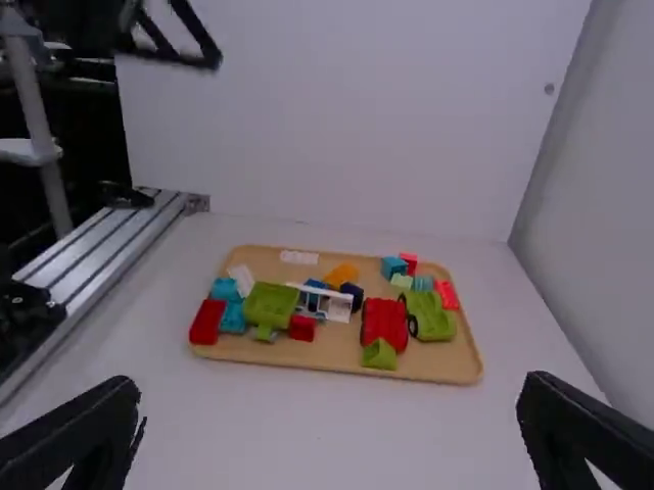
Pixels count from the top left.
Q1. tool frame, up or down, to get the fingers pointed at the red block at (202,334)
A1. down

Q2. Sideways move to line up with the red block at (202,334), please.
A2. left: 16 cm

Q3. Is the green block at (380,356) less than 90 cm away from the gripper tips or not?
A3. yes

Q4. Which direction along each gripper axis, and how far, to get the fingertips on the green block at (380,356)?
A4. right: 6 cm / down: 26 cm / forward: 31 cm

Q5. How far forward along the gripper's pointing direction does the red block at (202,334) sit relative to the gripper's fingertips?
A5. 33 cm

